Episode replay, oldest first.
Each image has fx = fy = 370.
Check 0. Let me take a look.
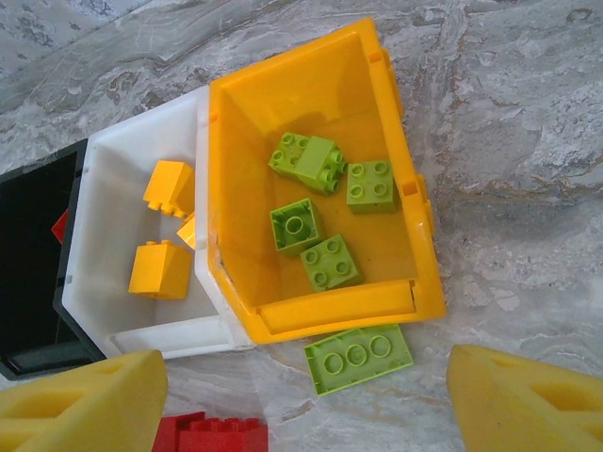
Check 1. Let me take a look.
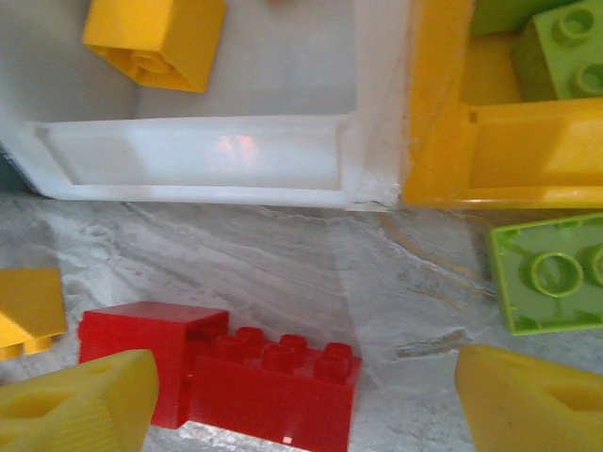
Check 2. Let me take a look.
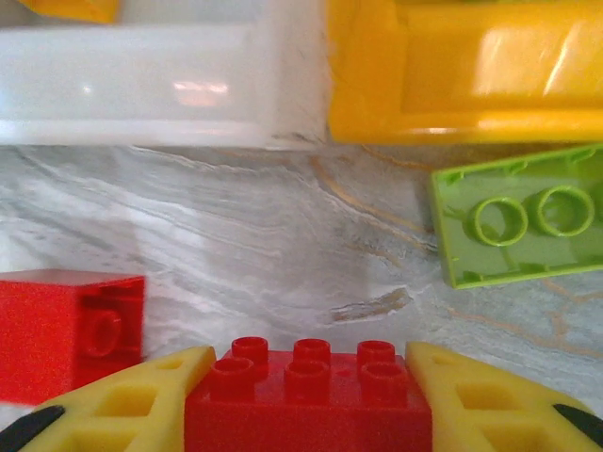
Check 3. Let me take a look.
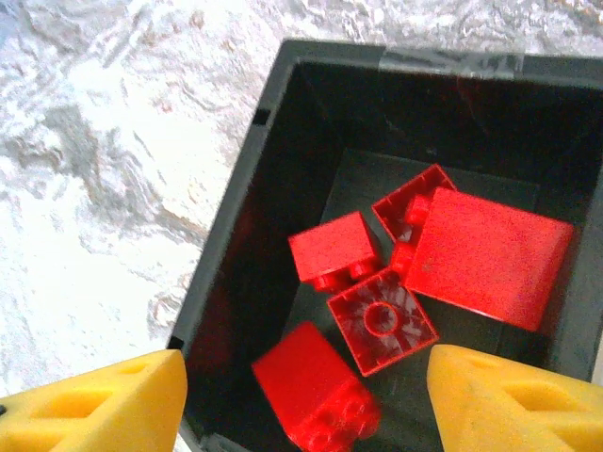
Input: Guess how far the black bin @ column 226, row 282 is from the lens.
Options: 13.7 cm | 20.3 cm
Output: 13.7 cm
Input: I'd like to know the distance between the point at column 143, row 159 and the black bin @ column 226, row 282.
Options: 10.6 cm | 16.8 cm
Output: 16.8 cm
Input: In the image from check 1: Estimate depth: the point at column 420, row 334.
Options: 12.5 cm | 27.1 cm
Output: 12.5 cm
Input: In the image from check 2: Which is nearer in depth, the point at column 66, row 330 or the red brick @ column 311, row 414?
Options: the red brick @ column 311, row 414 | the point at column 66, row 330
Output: the red brick @ column 311, row 414
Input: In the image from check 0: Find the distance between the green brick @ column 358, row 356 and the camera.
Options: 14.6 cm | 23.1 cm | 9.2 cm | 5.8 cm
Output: 23.1 cm
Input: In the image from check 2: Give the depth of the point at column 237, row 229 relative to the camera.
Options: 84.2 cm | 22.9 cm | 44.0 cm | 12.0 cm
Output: 12.0 cm
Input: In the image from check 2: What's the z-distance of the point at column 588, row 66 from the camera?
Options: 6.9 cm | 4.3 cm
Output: 6.9 cm
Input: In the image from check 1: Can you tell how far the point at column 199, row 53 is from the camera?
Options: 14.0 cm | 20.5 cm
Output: 14.0 cm
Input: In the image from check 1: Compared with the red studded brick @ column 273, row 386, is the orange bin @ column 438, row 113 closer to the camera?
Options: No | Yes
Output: Yes
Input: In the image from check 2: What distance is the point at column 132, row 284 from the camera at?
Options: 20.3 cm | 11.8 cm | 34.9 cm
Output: 11.8 cm
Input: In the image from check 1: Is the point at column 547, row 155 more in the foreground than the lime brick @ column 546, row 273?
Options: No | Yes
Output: Yes
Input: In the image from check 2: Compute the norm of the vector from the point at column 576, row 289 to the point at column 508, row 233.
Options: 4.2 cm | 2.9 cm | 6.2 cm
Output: 2.9 cm
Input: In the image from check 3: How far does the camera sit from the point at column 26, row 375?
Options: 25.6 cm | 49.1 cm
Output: 25.6 cm
